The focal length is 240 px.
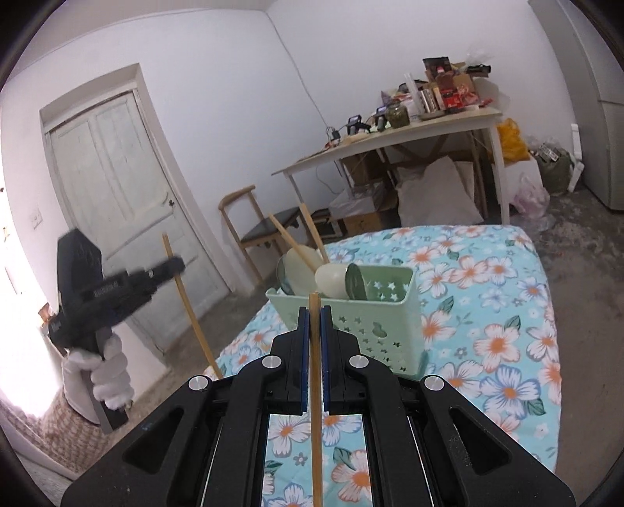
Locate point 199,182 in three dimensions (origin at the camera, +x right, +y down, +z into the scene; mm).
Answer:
(-823, -509, 1454)

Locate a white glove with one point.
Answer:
(111, 374)

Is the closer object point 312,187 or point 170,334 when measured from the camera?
point 170,334

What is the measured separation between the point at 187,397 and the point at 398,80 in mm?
2335

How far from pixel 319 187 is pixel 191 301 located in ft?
5.127

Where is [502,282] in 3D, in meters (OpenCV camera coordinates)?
(0.285, 0.041, 0.292)

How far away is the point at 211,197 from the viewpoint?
60.30 inches

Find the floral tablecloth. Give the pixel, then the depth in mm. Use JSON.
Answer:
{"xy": [487, 304], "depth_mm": 276}

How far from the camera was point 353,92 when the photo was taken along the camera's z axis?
191.9 cm

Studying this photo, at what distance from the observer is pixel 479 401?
0.181m

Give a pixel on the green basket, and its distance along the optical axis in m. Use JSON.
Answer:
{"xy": [374, 320], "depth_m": 0.222}

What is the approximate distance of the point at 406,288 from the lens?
0.251 meters

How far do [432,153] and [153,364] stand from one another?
2.497 m

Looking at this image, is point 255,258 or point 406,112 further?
point 255,258

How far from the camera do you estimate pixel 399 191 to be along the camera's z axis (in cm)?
128.4

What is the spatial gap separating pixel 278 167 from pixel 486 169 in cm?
164.4

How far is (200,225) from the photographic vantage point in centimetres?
159.4

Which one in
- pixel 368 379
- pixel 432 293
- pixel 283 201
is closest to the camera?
pixel 368 379

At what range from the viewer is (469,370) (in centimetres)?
22.1

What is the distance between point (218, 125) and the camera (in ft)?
4.968
